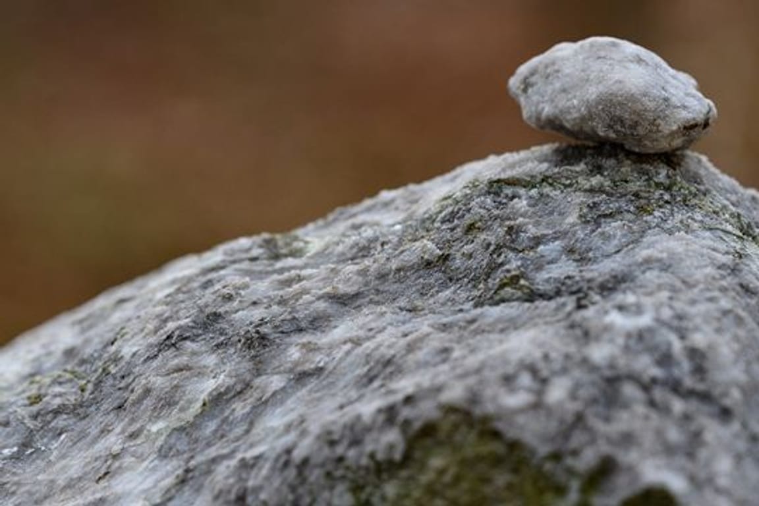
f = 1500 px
how long the small stone at (611, 96) is? No need to be exact. Write numbers in words.
six centimetres
Along the viewing direction, how far away is the small stone at (611, 96)? No need to be exact. Write numbers in words.
forty-one centimetres
